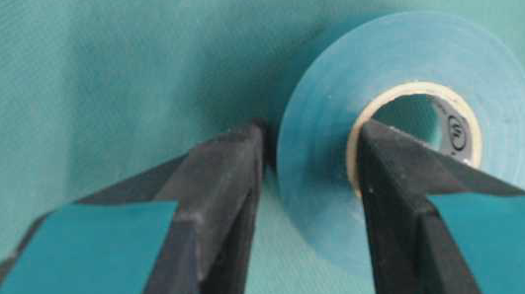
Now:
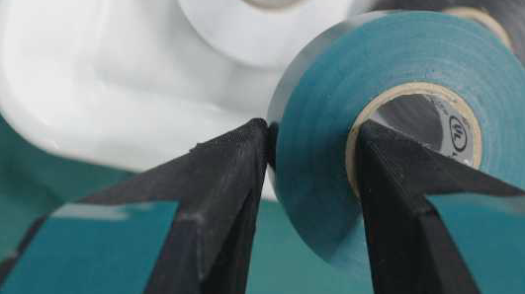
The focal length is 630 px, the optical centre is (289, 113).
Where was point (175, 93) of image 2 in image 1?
out of view
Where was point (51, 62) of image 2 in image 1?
out of view
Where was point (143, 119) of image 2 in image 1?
out of view
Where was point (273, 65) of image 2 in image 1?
out of view
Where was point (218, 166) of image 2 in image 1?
on the gripper
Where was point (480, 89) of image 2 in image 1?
moved
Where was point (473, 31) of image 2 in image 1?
moved
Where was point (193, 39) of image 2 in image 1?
out of view
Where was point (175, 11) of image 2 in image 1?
out of view
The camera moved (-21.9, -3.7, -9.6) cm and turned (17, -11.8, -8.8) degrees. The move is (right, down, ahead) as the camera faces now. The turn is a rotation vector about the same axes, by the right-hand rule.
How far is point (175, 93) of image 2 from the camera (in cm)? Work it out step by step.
In image 1: out of view, so can't triangulate
Depth by eye ≈ 24.4 cm
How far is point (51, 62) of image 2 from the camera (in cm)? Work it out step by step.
In image 1: out of view, so can't triangulate
Depth by eye ≈ 22.4 cm
